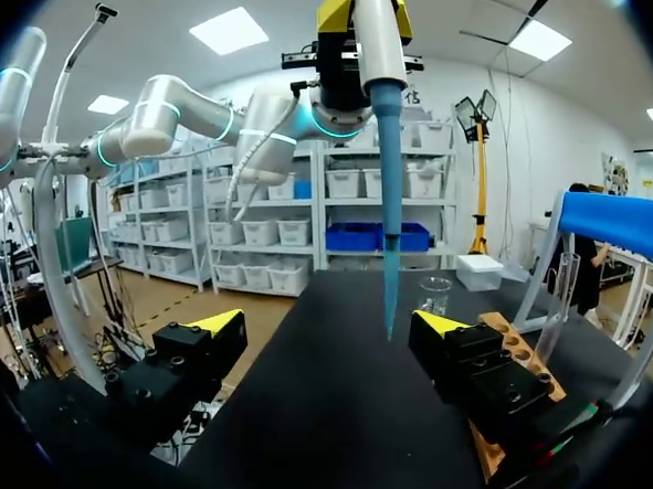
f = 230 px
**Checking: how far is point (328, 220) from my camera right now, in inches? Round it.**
Looks like 91 inches.

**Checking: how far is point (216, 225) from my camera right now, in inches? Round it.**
Looks like 83 inches.

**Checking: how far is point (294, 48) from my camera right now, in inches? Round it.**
Looks like 72 inches.

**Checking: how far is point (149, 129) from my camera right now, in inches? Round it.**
Looks like 13 inches.

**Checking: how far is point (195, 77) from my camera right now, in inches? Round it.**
Looks like 82 inches.

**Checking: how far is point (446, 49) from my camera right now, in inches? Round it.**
Looks like 62 inches.

